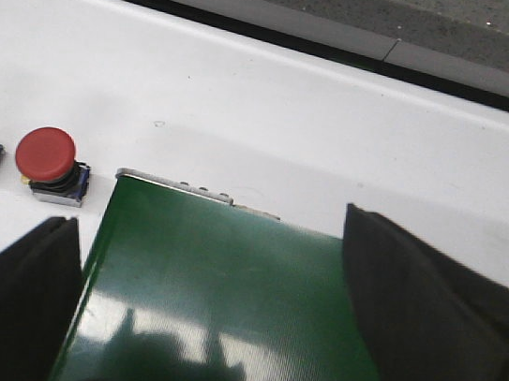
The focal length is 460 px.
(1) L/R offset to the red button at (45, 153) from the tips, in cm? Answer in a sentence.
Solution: The left/right gap between the gripper fingers and the red button at (45, 153) measures 10.5 centimeters to the left.
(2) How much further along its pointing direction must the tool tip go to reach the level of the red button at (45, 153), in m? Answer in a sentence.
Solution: The red button at (45, 153) lies ahead of the gripper tips, along the gripper axis, by 0.185 meters.
